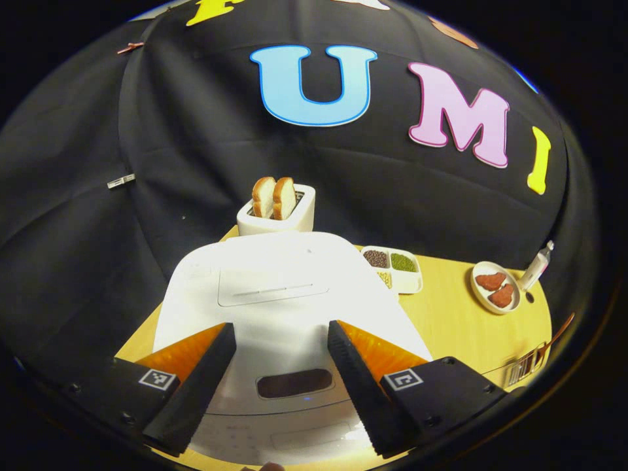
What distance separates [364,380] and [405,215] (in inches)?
21.55

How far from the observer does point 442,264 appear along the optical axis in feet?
1.697

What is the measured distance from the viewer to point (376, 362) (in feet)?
0.301

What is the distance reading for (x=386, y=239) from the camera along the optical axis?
596 mm

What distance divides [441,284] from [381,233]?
0.783 feet

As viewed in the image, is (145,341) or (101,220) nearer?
(145,341)

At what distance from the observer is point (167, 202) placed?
595 millimetres

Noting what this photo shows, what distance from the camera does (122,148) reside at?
416 mm

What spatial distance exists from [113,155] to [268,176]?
55.4cm

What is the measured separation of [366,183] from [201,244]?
0.620 meters

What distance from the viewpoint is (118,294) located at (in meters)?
0.500

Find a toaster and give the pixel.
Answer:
[277,225]

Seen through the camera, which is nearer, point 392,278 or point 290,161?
point 392,278

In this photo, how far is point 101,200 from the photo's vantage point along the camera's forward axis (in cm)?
40.0

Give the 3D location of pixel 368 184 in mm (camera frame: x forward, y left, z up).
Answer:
(524, -147, 149)

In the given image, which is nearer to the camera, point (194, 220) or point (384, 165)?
point (384, 165)

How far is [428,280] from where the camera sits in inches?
18.18

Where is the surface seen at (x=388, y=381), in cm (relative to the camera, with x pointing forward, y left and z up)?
(6.8, -3.8, -7.2)
